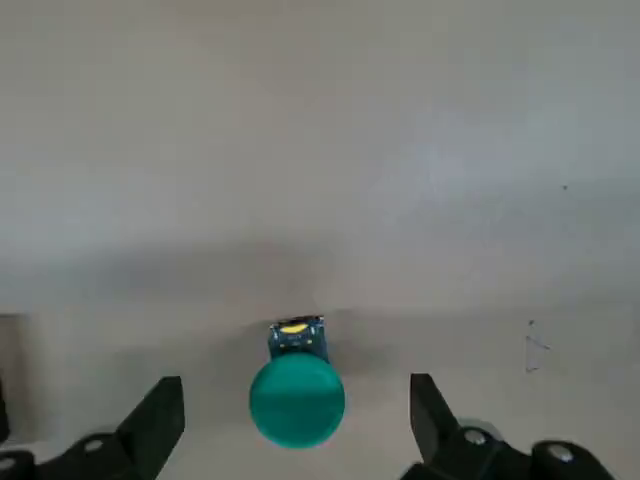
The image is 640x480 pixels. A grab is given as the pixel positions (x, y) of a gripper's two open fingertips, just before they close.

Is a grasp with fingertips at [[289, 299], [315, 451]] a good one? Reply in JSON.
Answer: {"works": true}

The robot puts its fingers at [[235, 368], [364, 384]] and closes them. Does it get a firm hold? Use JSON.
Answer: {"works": true}

